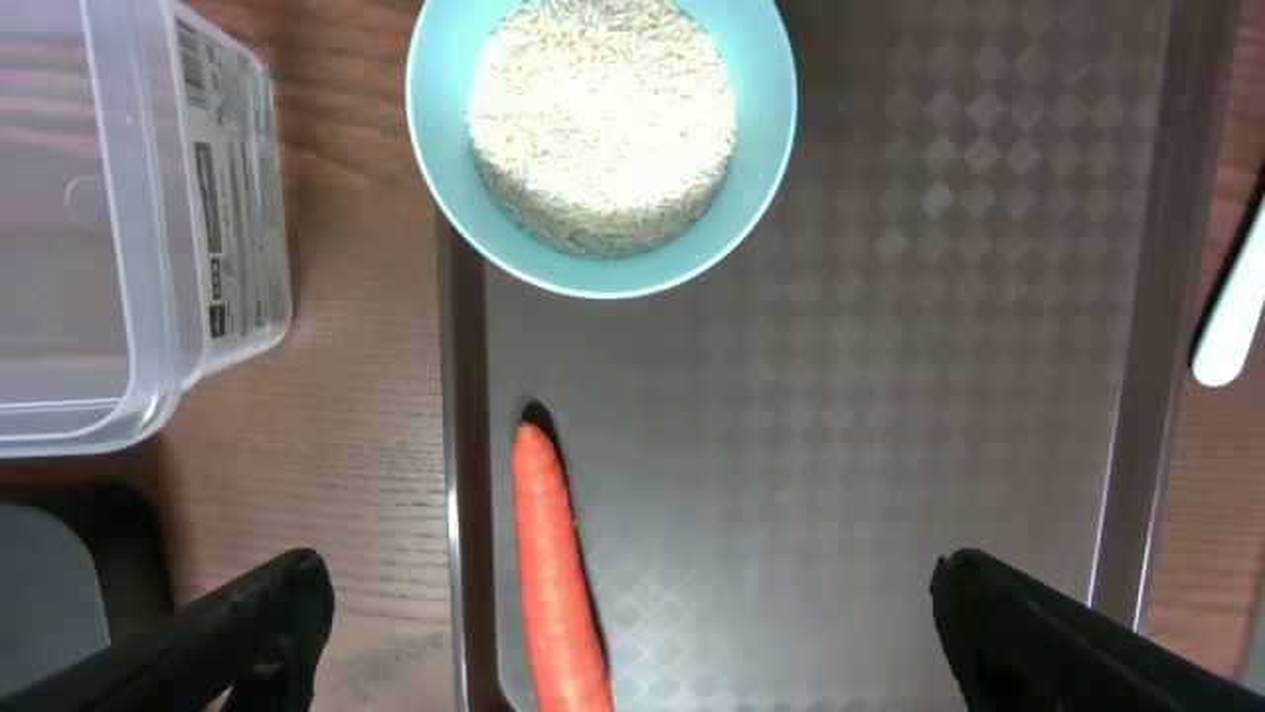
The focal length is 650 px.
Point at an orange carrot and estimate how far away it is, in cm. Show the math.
Position in the image: (564, 649)
Endpoints: (521, 576), (579, 565)
Size in pixels = √((579 - 521)² + (576 - 565)²) = 59 px
Real size ≈ 2.3 cm
Distance from the camera = focal length × real size / size in pixels = 650 × 2.3 / 59 = 25.3 cm
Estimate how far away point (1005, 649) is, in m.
0.080
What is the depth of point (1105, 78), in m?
0.254
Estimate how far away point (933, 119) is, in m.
0.252
